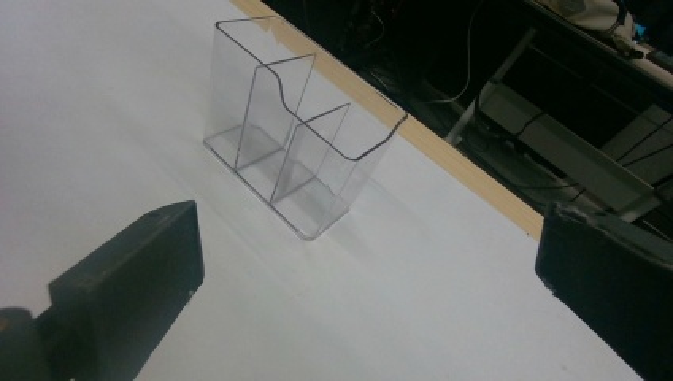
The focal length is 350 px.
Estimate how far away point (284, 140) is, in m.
0.222
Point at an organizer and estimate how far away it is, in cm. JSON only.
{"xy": [300, 140], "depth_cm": 21.3}
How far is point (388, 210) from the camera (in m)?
0.309
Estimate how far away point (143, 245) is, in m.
0.064
